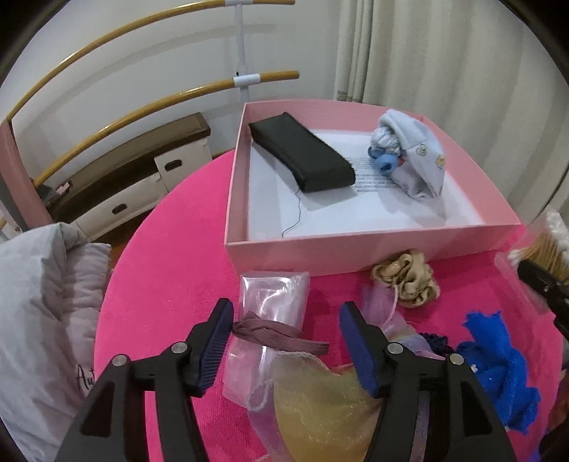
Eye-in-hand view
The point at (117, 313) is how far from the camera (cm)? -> 16.3 centimeters
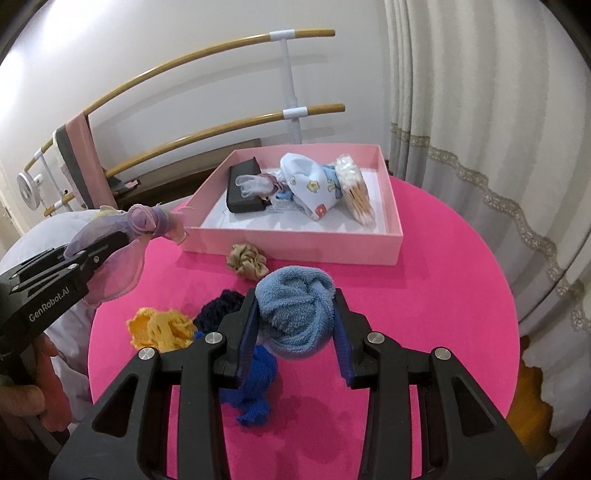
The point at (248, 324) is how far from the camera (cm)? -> 8.8 centimeters
